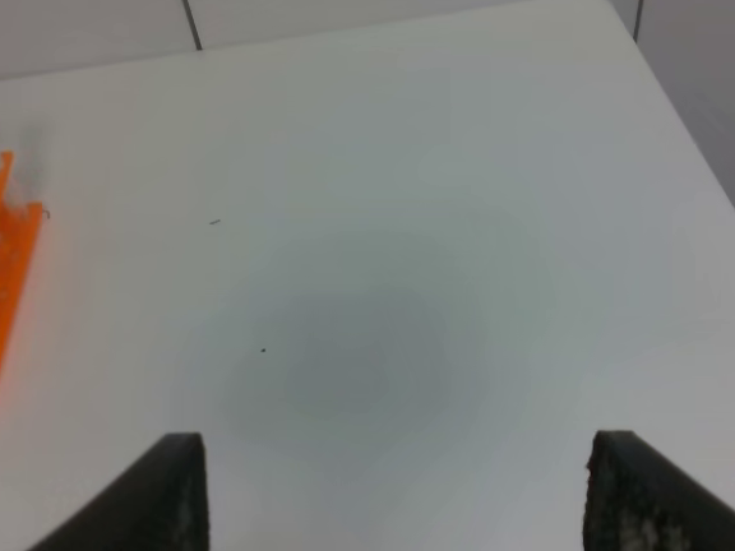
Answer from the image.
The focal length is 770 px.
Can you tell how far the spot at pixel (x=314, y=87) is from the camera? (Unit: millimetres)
631
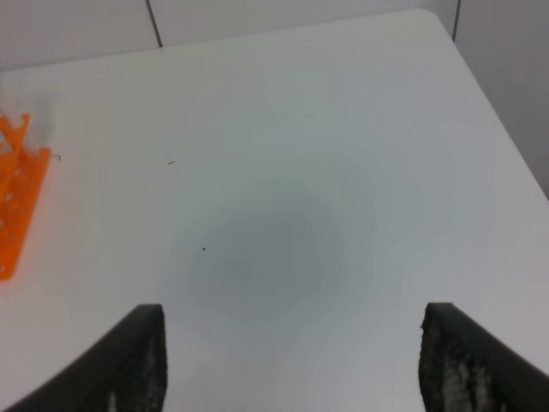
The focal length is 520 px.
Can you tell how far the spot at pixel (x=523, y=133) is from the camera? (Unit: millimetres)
803
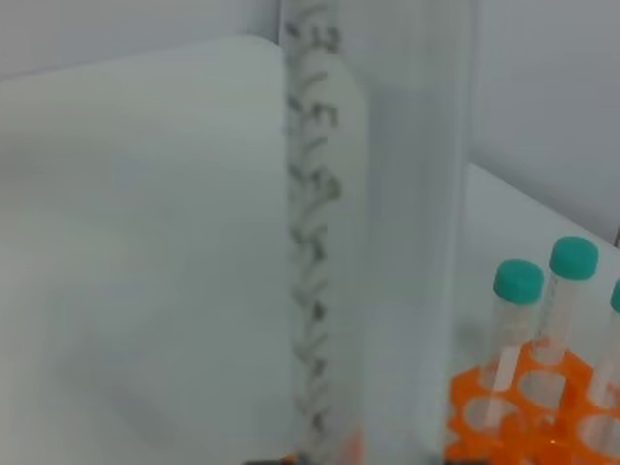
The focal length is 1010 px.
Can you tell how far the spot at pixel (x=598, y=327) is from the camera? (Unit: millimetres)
612
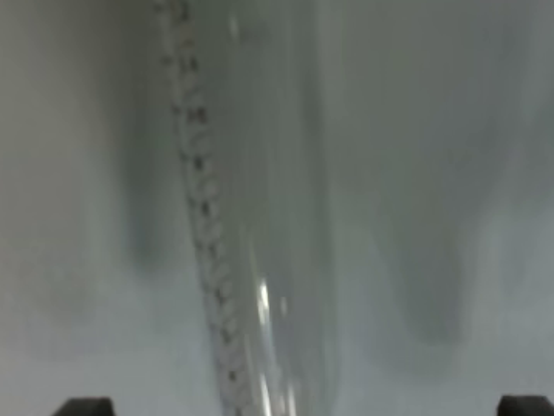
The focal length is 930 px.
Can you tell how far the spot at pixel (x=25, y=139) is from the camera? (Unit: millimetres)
145
